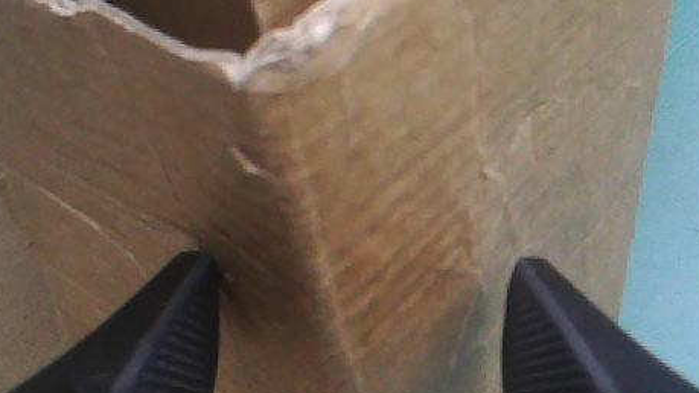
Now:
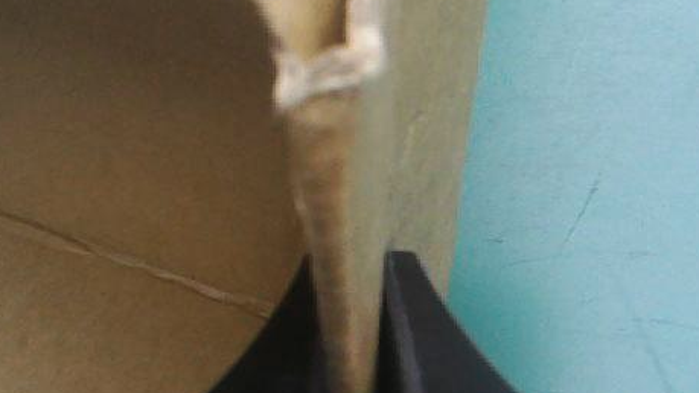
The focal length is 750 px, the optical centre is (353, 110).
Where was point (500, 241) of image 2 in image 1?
out of view
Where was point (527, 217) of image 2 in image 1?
out of view
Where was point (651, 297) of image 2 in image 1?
out of view
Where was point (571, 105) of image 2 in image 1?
out of view
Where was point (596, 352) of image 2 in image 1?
out of view
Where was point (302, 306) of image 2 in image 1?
on the gripper
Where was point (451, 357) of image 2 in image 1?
on the gripper
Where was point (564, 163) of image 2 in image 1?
out of view
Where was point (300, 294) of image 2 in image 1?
on the gripper
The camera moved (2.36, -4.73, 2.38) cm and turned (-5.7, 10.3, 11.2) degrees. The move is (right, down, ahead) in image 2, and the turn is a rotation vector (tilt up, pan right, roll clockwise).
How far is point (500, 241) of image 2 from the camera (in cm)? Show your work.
Match in image 1: out of view, so can't triangulate
Depth ≈ 24.6 cm
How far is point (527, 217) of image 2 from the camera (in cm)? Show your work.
Match in image 1: out of view, so can't triangulate
Depth ≈ 24.8 cm
